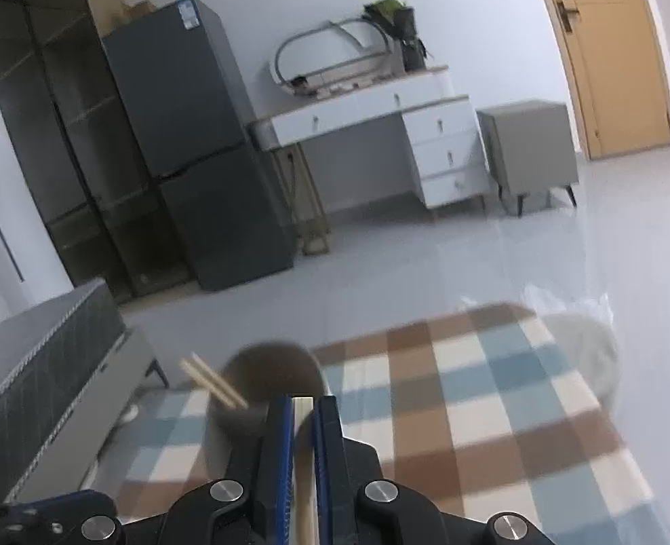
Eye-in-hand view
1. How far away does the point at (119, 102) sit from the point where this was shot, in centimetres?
172.3 cm
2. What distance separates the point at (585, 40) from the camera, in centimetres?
195.5 cm
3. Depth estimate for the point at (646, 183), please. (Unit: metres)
1.694 m
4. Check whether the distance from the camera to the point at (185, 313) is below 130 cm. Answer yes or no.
no
